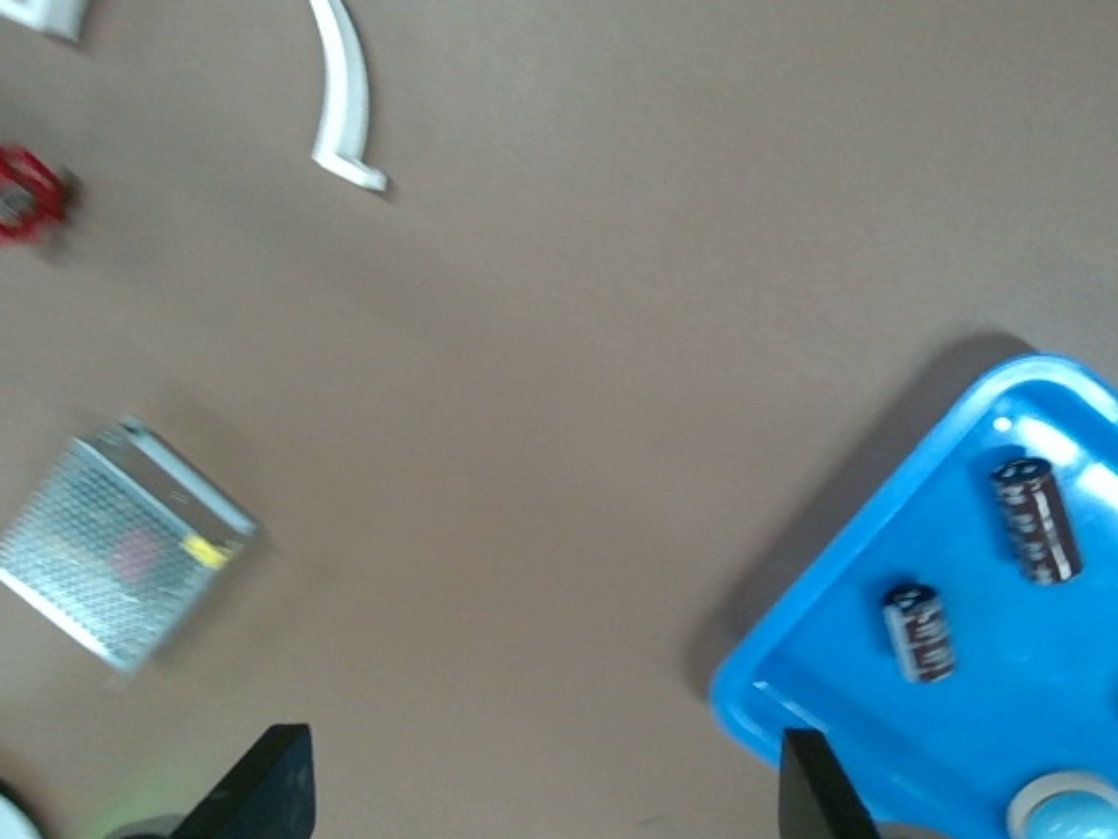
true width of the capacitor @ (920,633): 3.0 centimeters
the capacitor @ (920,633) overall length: 5.3 centimeters
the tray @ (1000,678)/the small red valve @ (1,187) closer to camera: The small red valve
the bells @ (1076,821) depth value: 44.0 centimeters
